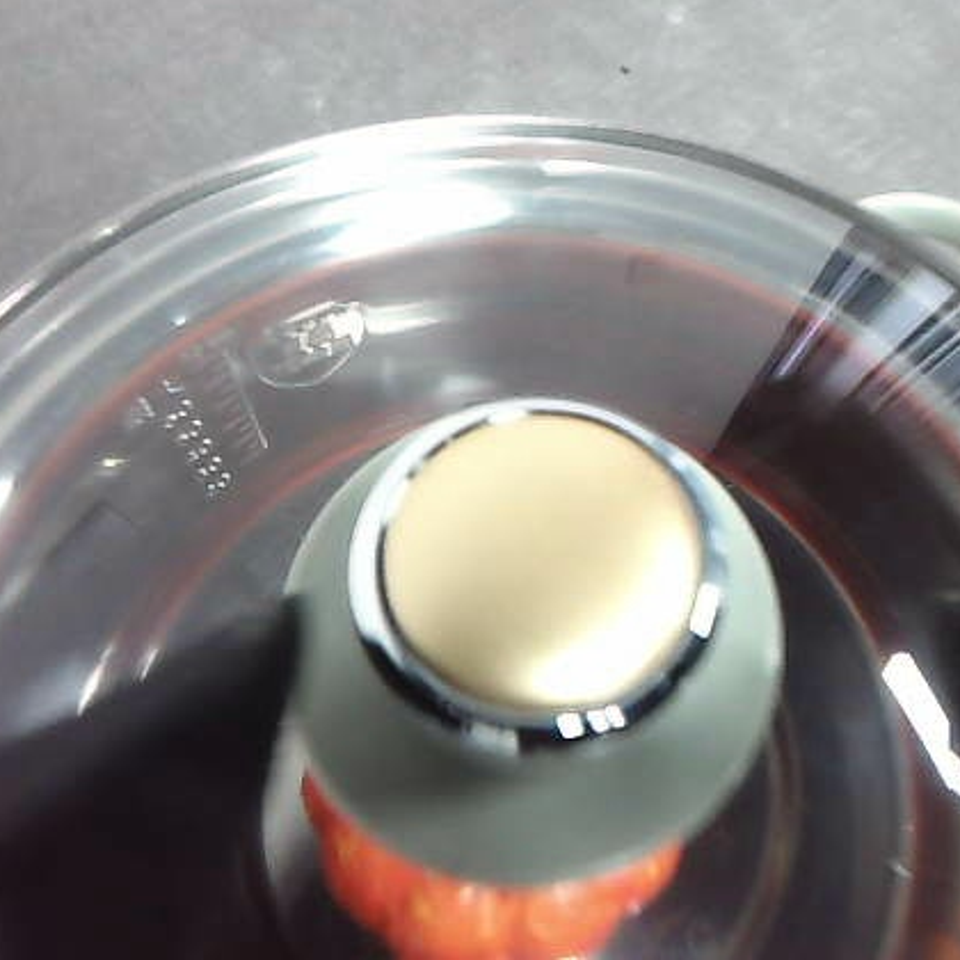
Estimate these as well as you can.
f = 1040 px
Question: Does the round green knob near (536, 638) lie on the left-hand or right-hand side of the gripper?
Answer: Left, judging by the image.

